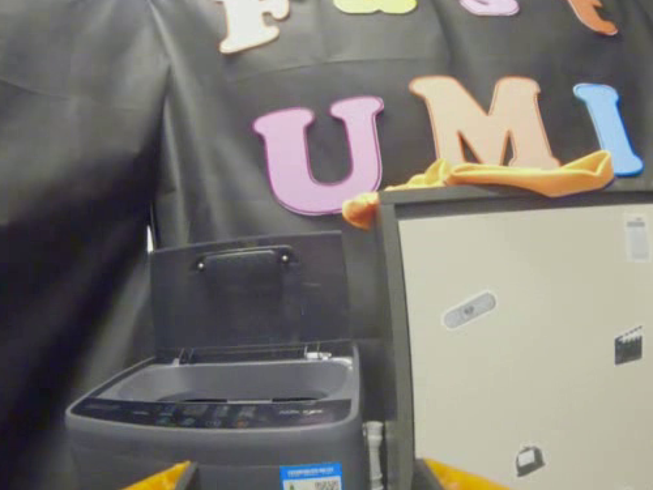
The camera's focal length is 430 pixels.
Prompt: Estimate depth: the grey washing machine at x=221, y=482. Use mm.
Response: The depth is 347 millimeters.

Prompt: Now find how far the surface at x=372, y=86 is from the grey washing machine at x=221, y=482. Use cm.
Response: Best guess: 93.8 centimeters.

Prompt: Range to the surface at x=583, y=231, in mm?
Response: It's 364 millimeters away.

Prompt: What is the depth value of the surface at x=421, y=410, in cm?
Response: The depth is 35.4 centimeters.

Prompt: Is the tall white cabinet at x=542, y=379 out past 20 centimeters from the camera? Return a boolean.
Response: True

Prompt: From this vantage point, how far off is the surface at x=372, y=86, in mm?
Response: That's 943 millimeters.

